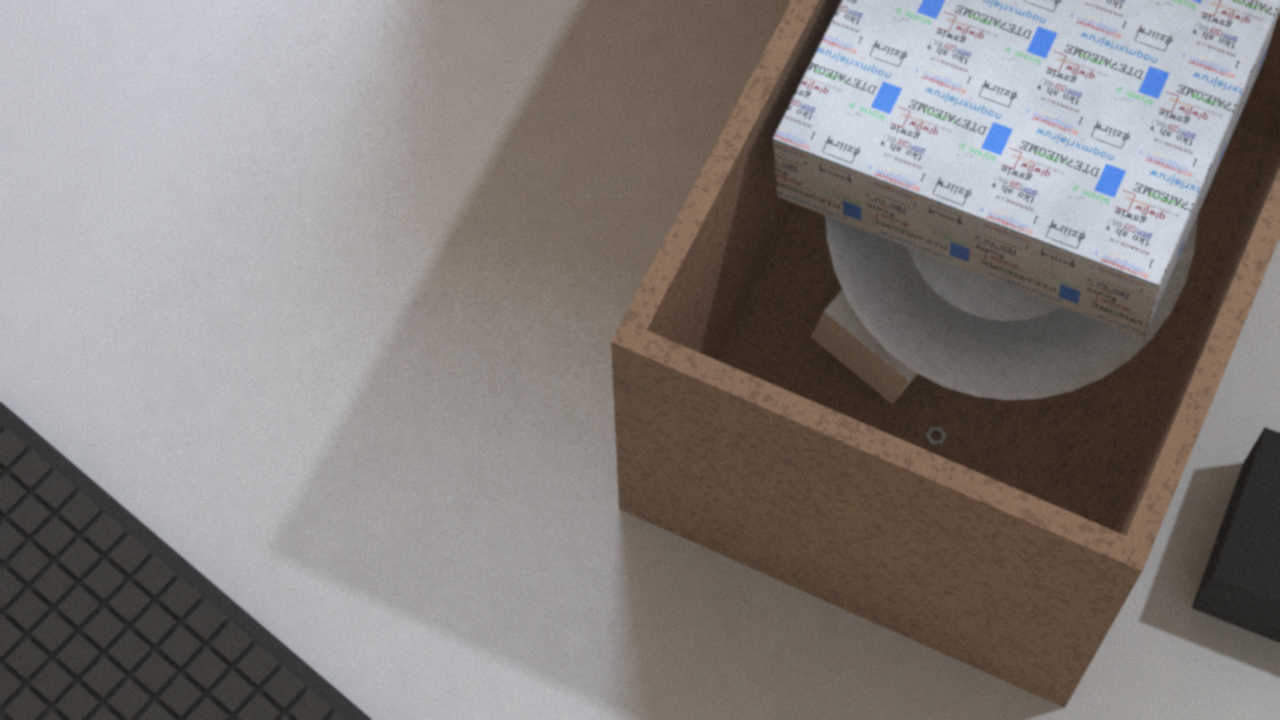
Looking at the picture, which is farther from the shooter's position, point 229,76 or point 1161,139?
point 229,76

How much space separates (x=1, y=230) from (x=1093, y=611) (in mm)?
662

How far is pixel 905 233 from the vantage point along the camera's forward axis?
46.08 inches

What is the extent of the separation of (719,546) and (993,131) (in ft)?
0.92

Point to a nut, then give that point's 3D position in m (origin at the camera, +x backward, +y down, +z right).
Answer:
(939,433), at (-1.304, 0.040, 0.165)

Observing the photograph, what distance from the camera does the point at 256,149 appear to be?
1.39m

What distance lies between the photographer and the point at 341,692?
4.109 feet

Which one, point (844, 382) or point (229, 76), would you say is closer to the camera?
point (844, 382)

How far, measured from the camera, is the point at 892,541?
1.15 meters

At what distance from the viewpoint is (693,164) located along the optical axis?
1380 millimetres

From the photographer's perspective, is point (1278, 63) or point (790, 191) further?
point (1278, 63)

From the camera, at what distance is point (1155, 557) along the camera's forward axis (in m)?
1.28

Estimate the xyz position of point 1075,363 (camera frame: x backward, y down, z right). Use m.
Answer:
(-1.220, 0.002, 0.224)

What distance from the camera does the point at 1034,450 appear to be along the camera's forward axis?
1302 millimetres

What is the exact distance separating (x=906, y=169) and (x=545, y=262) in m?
0.29

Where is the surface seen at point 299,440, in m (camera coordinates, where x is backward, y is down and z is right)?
(-1.311, 0.044, -0.188)

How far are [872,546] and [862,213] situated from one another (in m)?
0.16

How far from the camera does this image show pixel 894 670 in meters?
1.25
